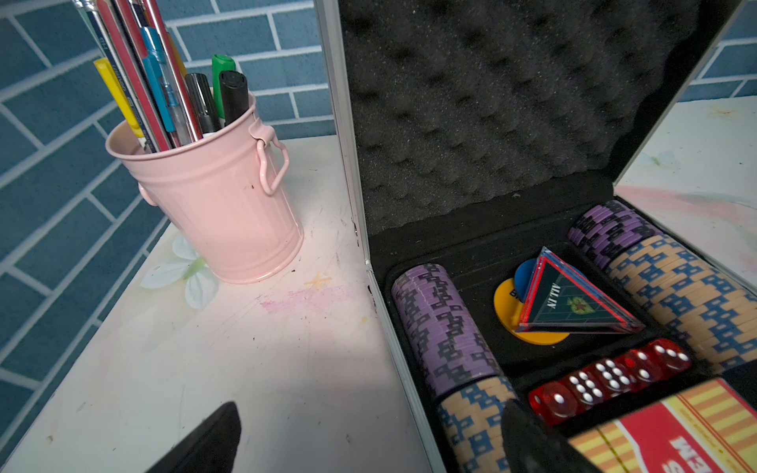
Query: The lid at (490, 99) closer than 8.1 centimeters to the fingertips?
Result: Nope.
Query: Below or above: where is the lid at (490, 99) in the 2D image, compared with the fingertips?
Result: Above.
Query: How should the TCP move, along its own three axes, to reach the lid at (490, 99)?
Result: Right 6.3 centimeters / up 8.9 centimeters / forward 9.7 centimeters.
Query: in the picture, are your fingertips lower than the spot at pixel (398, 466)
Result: Nope.
